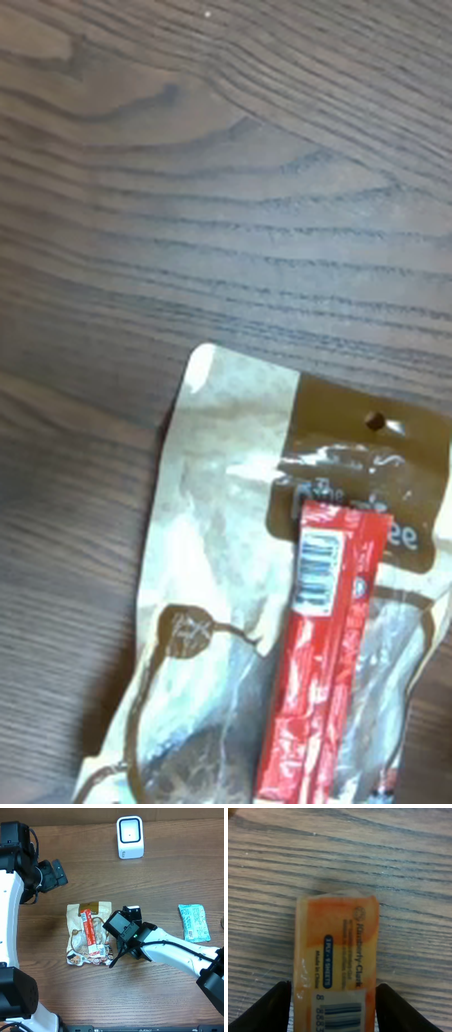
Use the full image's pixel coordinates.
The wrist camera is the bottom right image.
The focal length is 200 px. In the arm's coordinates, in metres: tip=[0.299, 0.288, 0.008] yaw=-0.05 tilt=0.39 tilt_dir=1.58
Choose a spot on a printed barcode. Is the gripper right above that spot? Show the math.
Printed barcode: at (343, 1016)
Going straight down, the gripper lands at: (334, 993)
Error right in the image ≈ 0.004 m
Error up in the image ≈ -0.001 m
Image right, in the arm's axes = (cos(yaw), sin(yaw)) = (cos(-0.05), sin(-0.05)) = (0.999, -0.050)
Image up, in the arm's axes = (-sin(yaw), cos(yaw)) = (0.050, 0.999)
Move = error right × image right + error up × image up = 0.004 × (0.999, -0.050) + (-0.001) × (0.050, 0.999) = (0.004, -0.001) m
New position = tip + move = (0.299, 0.288) + (0.004, -0.001) = (0.303, 0.287) m
Distance to move = √(0.004² + (-0.001)²) = 0.004 m
Lined up (within 0.02 m)? 0.004 < 0.02, so yes
